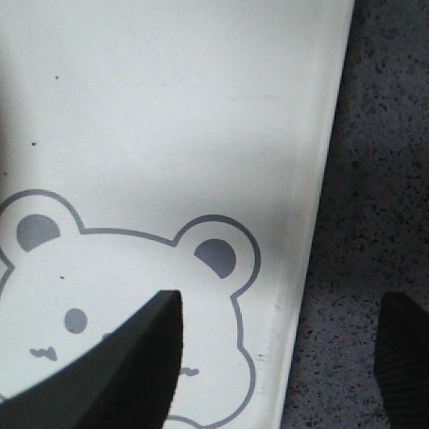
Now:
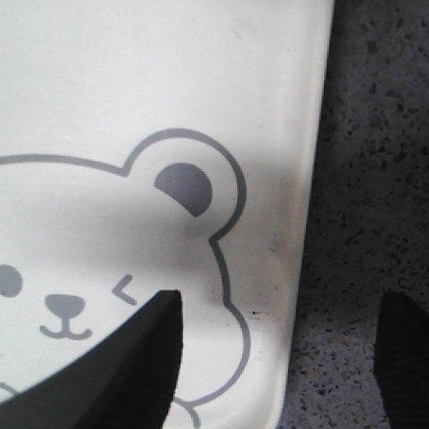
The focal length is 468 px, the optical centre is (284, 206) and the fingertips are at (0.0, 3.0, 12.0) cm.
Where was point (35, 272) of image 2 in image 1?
[98, 315]
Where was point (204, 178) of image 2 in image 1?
[231, 250]
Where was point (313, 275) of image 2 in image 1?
[306, 328]
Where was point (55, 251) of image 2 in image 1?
[115, 300]
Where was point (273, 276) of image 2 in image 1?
[276, 327]
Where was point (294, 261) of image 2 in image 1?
[293, 313]
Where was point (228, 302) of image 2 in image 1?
[240, 346]
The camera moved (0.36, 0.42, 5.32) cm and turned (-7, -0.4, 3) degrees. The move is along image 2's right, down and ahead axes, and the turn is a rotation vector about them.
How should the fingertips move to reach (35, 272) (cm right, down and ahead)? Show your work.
Same point in image 1: (98, 315)
Lens distortion: small
With the camera's turn undone = (98, 315) rotated by (7, 0.4, -3) degrees = (110, 265)
Parallax in x = 110 - 35 = 75 px
Pixels from centre = 110 - 284 = -174 px
Depth = (focal length · move right - pixels from centre · move ahead) / parallax = (468 · 0.36 - (-174) · 5.32) / 75 = (168.48 - (-925.68)) / 75 = 1094.16 / 75 = 14.6 cm
Right of the camera = (x - centre x) · depth / focal length = (35 - 284) · 14.6 / 468 = -7.8 cm
Down from the camera = (y - centre y) · depth / focal length = (272 - 206) · 14.6 / 468 = 2.1 cm
From the fingertips = (right, down, depth) - fingertips = (-7.8, 2.1, 14.6) - (0.0, 3.0, 12.0) = (-7.8, -0.9, 2.6) cm
Would the fingertips close on that exact spot? no
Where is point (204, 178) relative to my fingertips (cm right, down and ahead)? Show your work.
Same point in image 1: (231, 250)
Lens distortion: small
With the camera's turn undone = (231, 250) rotated by (7, 0.4, -3) degrees = (235, 195)
Parallax in x = 235 - 204 = 31 px
Pixels from centre = 235 - 284 = -49 px
Depth = (focal length · move right - pixels from centre · move ahead) / parallax = (468 · 0.36 - (-49) · 5.32) / 31 = (168.48 - (-260.68)) / 31 = 429.16 / 31 = 13.8 cm
Right of the camera = (x - centre x) · depth / focal length = (204 - 284) · 13.8 / 468 = -2.4 cm
Down from the camera = (y - centre y) · depth / focal length = (178 - 206) · 13.8 / 468 = -0.8 cm
From the fingertips = (right, down, depth) - fingertips = (-2.4, -0.8, 13.8) - (0.0, 3.0, 12.0) = (-2.4, -3.8, 1.8) cm
Would the fingertips close on that exact spot? no
